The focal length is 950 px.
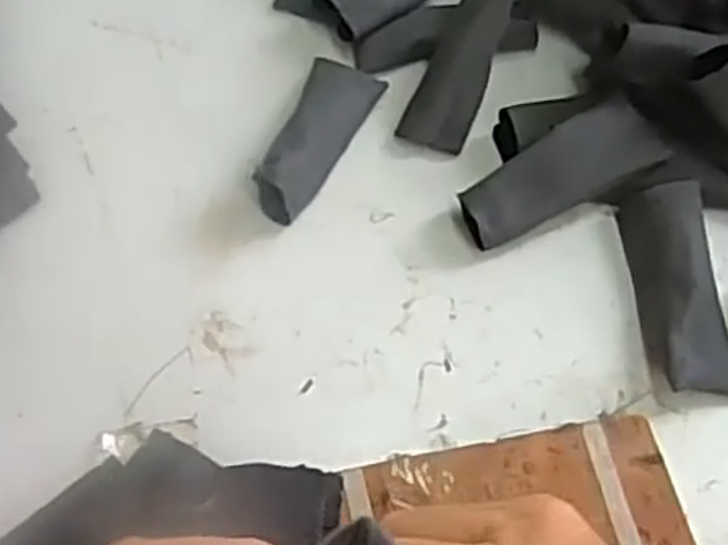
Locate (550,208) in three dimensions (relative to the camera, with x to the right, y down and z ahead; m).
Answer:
(0.092, -0.032, 0.472)

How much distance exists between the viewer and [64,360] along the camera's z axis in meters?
0.439

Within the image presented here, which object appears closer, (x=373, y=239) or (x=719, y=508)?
(x=719, y=508)

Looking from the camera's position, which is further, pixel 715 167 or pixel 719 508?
pixel 715 167

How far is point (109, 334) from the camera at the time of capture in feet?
1.471

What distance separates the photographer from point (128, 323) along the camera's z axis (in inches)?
17.80

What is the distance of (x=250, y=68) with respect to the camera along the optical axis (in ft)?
1.736

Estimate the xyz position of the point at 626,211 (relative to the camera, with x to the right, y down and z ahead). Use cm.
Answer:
(13.3, -3.1, 49.0)

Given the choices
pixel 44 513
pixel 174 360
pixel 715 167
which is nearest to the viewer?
pixel 44 513

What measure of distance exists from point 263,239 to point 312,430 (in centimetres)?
10.4

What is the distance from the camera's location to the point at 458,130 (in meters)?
0.508

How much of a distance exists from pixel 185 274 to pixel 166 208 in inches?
1.62

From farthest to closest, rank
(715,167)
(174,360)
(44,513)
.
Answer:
(715,167) > (174,360) > (44,513)

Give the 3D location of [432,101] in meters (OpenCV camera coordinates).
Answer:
(0.036, -0.091, 0.506)

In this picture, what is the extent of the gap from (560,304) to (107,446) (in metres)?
0.227

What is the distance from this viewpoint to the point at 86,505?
392mm

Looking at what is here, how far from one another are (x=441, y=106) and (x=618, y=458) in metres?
0.200

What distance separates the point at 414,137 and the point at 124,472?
0.233 meters

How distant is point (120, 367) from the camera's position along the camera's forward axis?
0.441 meters

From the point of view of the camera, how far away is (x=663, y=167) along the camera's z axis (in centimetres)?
48.1

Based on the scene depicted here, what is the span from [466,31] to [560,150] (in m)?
0.085

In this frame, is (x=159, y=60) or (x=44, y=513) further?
(x=159, y=60)

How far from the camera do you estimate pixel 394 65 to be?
0.536m
